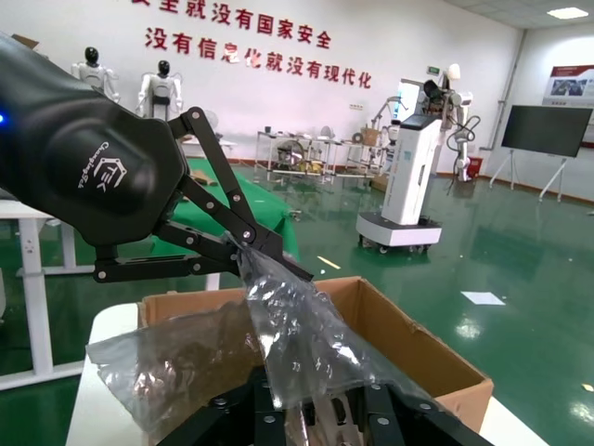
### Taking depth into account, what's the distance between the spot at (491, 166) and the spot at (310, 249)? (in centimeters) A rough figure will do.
673 centimeters

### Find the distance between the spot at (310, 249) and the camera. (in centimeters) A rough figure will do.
315 centimeters

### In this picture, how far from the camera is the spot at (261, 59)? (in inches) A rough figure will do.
230 inches

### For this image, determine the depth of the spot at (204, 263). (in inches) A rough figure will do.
9 inches

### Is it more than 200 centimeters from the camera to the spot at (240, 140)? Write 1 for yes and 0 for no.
1

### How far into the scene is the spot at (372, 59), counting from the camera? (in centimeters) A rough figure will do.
652 centimeters

